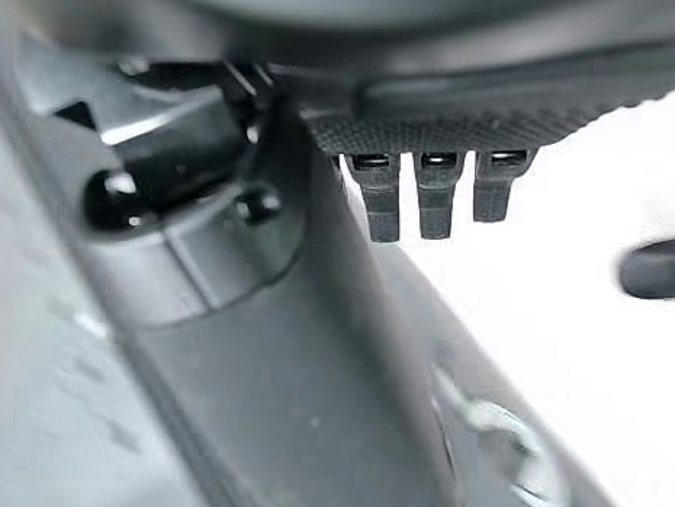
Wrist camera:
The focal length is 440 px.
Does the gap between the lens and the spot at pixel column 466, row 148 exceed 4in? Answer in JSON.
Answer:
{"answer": false}
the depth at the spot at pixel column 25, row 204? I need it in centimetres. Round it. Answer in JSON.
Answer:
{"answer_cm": 35}
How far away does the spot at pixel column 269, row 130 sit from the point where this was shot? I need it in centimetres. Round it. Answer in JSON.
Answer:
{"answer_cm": 6}
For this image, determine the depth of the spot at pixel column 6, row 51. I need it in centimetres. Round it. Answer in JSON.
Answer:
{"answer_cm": 52}
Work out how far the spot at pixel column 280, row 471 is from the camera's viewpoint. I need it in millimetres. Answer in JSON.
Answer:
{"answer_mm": 78}
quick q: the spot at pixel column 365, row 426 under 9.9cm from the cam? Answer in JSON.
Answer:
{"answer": true}
